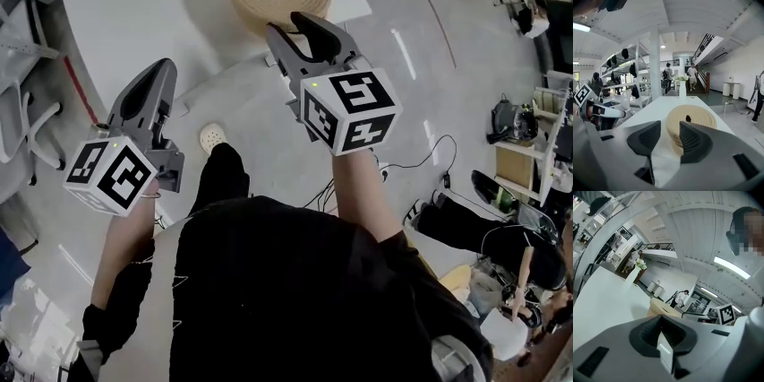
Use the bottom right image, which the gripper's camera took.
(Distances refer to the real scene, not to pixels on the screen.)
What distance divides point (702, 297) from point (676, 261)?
12.735 feet

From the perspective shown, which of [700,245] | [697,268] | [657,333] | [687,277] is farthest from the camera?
[687,277]

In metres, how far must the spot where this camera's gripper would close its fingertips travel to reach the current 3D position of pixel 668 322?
0.030

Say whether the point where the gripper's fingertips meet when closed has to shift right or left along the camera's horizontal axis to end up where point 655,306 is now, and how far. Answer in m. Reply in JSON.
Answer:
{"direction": "left", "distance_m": 0.059}

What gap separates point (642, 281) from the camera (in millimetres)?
4420

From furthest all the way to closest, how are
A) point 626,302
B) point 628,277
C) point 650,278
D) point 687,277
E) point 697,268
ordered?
point 650,278 → point 687,277 → point 697,268 → point 628,277 → point 626,302

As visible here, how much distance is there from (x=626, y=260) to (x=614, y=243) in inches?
119.16

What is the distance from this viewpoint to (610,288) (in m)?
0.234

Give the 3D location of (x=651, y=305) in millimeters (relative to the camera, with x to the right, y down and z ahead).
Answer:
(-90, 105, 291)

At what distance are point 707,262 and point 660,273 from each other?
3.052 metres

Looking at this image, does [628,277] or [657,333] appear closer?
[657,333]

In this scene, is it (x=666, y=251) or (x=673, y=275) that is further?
(x=673, y=275)

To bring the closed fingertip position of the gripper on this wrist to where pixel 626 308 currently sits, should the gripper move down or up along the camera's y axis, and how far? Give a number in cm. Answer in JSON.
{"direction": "down", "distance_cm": 5.5}

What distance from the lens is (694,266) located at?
2.845m

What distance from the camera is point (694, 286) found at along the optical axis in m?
3.318

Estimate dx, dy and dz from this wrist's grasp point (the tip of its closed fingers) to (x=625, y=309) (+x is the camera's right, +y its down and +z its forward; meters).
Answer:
(-0.194, 0.055, 0.098)

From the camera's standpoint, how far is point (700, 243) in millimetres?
1560

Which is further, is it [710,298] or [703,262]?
[710,298]

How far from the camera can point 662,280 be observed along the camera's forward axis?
3.896 meters

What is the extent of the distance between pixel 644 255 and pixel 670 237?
3.960 m

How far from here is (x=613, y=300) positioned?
0.189 meters

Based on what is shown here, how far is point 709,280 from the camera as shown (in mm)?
3042

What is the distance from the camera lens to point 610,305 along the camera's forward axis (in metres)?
0.149

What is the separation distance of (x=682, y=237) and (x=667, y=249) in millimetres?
2021

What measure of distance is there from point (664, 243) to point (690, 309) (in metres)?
5.846

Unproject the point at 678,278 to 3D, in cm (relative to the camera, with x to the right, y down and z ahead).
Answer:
(63.9, -51.3, 361.4)

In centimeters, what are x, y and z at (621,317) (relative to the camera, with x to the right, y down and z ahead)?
(-17.5, 12.1, 15.2)
